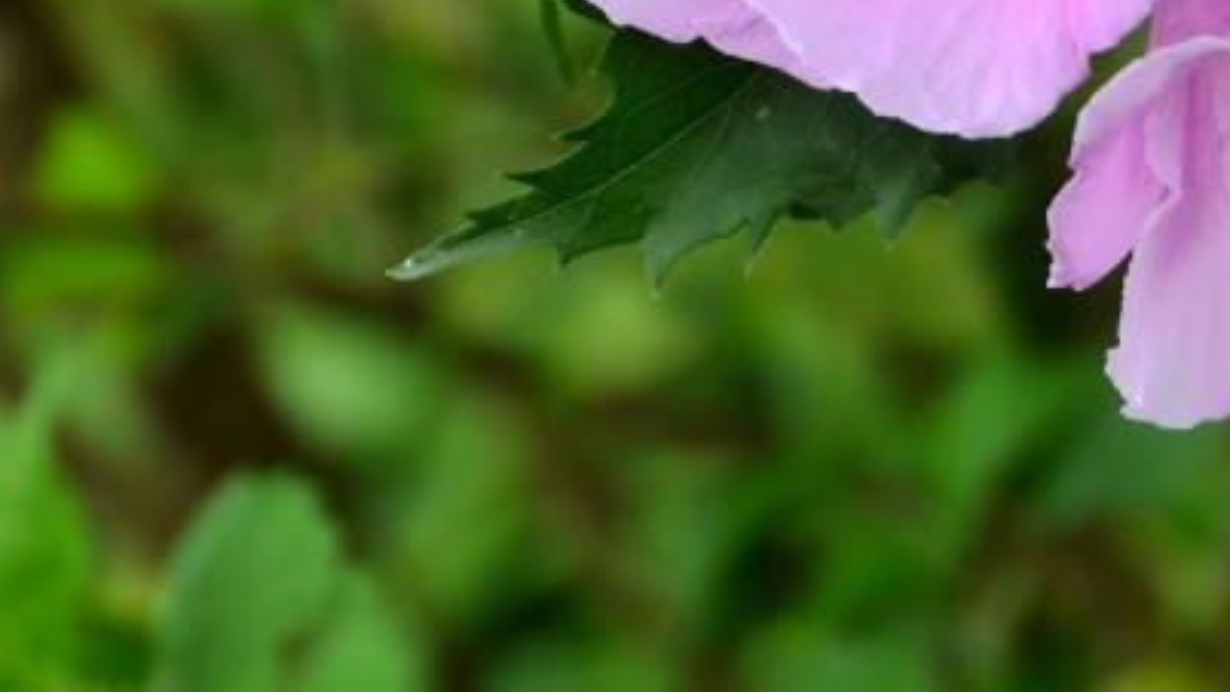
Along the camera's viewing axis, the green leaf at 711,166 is 42 cm out.
